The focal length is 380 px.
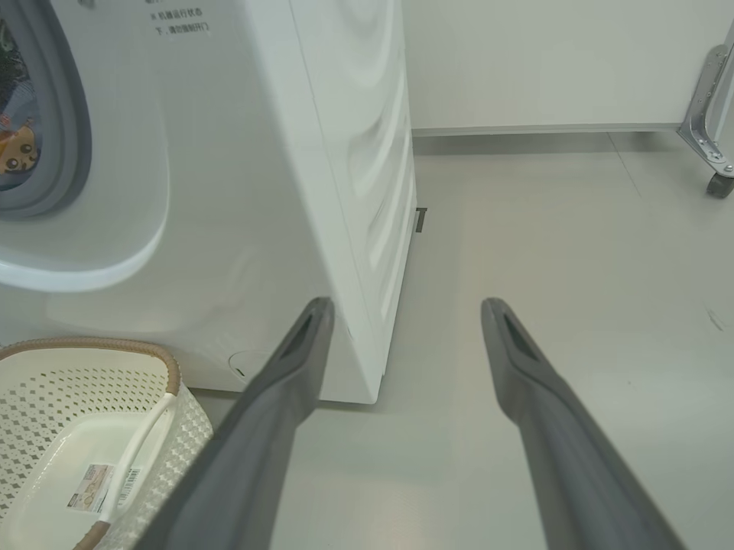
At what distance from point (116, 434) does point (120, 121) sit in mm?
446

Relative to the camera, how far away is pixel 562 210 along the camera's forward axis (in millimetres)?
724

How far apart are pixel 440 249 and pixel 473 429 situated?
338 mm

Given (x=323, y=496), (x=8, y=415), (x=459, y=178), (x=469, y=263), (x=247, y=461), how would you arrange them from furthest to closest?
1. (x=459, y=178)
2. (x=469, y=263)
3. (x=8, y=415)
4. (x=323, y=496)
5. (x=247, y=461)

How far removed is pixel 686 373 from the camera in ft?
1.489

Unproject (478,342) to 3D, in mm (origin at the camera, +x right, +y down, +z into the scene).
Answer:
(159, 98, 531)

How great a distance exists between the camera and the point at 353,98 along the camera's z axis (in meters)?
0.319

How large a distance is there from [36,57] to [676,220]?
889 millimetres

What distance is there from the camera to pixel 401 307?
0.601 m

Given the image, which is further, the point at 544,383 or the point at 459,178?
the point at 459,178

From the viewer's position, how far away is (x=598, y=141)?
2.947 feet

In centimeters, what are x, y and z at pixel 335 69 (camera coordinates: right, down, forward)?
(-2.4, -15.1, 27.7)

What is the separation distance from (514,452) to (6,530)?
1.968 ft

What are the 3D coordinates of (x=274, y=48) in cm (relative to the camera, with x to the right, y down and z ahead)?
(-4.8, -11.7, 19.4)

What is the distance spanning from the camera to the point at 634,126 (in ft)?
2.592

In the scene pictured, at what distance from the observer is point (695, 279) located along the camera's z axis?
1.826ft

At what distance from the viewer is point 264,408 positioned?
0.069 metres

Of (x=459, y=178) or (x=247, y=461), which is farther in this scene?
(x=459, y=178)

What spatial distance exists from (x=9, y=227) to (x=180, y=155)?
251 mm

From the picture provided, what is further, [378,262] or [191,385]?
[191,385]

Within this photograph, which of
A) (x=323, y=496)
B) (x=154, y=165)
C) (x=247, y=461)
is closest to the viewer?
(x=247, y=461)

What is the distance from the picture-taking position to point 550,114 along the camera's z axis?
0.803m

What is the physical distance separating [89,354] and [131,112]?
34.2cm
